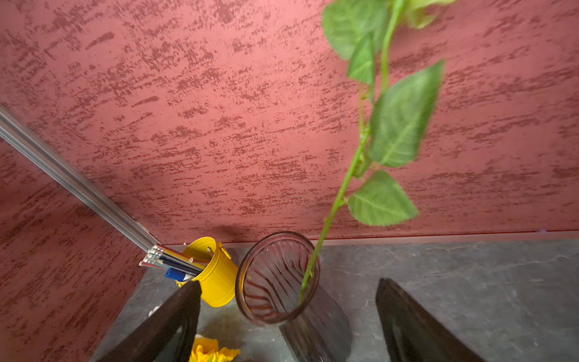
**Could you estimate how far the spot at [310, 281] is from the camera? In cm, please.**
Roughly 20.5 cm.

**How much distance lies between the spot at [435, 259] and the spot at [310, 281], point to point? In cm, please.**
Roughly 30.0 cm.

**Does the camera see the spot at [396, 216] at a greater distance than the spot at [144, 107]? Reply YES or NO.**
NO.

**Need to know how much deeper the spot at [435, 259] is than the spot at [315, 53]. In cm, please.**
Roughly 12.9 cm.

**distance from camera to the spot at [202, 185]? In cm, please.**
Roughly 45.3 cm.

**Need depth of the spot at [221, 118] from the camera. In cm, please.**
Roughly 32.9 cm.

